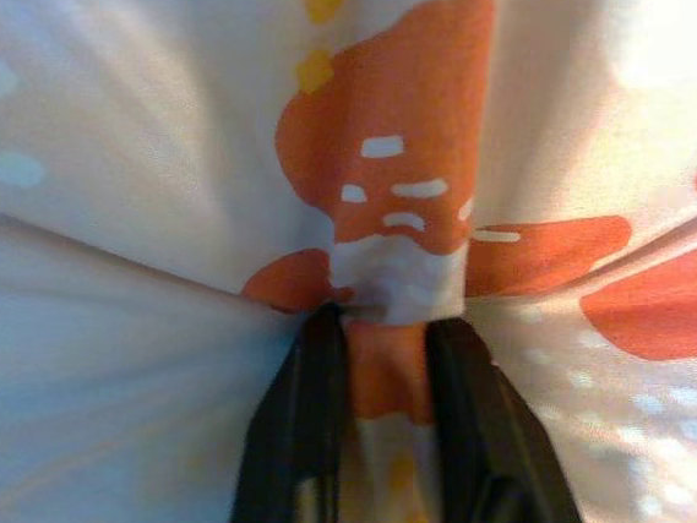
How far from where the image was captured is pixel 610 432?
0.100 meters

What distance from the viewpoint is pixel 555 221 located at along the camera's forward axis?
0.257 ft

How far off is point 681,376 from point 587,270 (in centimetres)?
3.2

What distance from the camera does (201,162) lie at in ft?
0.232

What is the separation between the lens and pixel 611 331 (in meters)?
0.092

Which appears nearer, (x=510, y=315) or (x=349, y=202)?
(x=349, y=202)

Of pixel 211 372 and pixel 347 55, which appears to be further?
pixel 211 372

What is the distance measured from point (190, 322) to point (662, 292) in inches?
3.22

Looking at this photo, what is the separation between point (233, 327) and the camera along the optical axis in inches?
3.43

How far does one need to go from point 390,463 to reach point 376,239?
40mm

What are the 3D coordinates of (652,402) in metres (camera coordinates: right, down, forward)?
(0.058, 0.027, 0.096)

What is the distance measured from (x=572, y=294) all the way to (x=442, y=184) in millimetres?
41

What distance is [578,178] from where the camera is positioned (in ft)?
0.238

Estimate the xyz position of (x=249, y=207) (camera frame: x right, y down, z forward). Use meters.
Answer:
(-0.016, -0.009, 0.078)

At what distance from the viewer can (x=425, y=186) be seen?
0.219 ft

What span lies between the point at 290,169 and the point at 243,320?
0.097 feet

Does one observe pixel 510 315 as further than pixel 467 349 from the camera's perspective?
Yes

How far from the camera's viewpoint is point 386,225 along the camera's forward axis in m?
0.074

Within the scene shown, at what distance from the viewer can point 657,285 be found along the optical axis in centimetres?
8.8

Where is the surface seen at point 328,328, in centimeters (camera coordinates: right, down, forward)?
(-0.3, 1.1, 8.2)
